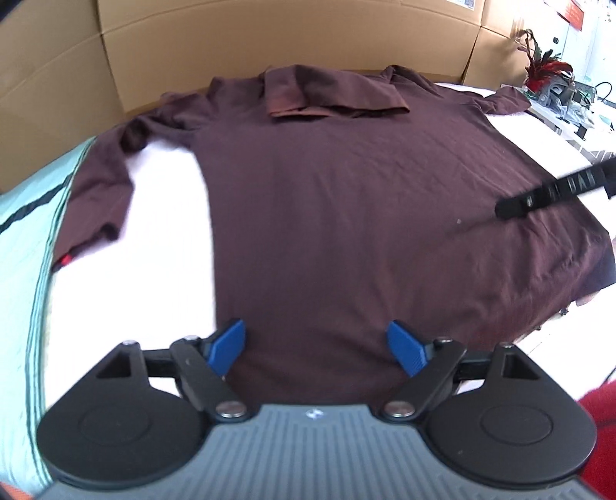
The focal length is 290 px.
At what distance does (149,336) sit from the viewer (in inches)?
6.03

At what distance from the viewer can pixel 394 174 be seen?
24.3cm

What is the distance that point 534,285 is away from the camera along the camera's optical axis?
16.9 cm

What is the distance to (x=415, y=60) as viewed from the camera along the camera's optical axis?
1.393ft

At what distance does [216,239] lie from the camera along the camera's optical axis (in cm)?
19.6

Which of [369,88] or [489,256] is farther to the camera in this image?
[369,88]

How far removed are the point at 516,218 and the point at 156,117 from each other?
16.06 inches

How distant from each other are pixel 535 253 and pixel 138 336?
0.305 metres

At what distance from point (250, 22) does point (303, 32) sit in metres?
0.082

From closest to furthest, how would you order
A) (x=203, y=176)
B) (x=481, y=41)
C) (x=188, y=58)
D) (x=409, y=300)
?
1. (x=409, y=300)
2. (x=203, y=176)
3. (x=188, y=58)
4. (x=481, y=41)

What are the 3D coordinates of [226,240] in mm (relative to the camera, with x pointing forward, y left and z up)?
(195, 62, 11)

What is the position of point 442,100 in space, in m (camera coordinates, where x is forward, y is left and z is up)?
(0.374, -0.201, 0.247)

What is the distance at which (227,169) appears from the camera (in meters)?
0.244

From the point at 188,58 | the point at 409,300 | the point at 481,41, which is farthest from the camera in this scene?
the point at 481,41

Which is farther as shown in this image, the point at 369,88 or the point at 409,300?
the point at 369,88

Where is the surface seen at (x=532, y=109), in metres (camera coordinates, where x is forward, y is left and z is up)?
(0.472, -0.520, 0.352)

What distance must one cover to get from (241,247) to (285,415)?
0.481 feet

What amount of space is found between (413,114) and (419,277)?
0.259m

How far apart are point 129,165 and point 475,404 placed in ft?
1.154

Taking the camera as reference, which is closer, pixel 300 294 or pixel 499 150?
pixel 300 294

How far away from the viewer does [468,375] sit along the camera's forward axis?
83 mm

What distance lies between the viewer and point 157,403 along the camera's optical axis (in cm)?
5.6

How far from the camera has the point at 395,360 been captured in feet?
0.471
